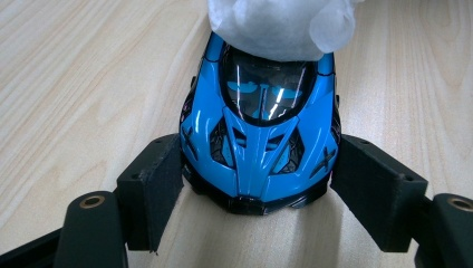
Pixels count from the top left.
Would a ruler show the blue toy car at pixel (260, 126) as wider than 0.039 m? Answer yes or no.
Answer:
yes
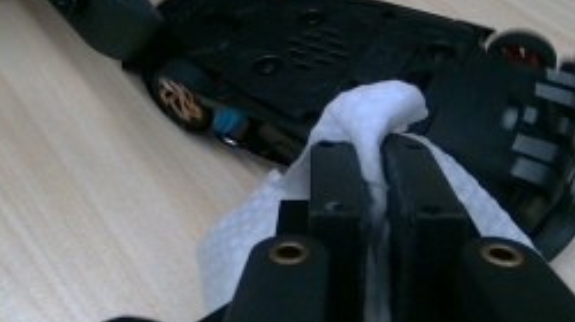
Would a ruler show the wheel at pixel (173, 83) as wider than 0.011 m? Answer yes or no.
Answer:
yes
